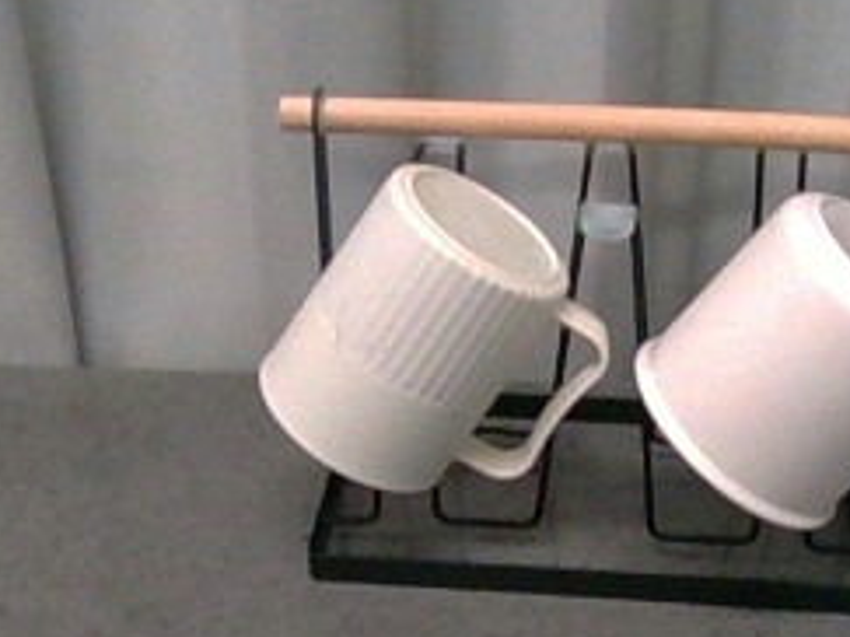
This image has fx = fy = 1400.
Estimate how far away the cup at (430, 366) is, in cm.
50.9
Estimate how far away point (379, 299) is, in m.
0.48
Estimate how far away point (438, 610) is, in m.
0.54
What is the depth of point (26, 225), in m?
0.67
